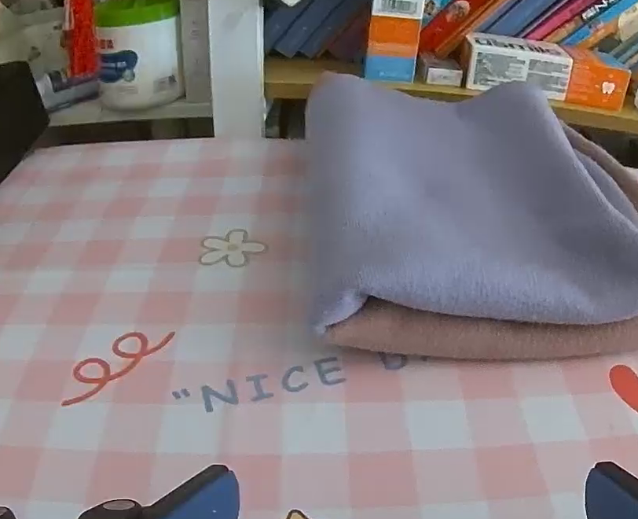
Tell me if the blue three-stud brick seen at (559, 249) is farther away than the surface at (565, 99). not in the image
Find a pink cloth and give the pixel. (515, 337)
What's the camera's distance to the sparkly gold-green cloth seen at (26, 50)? not visible
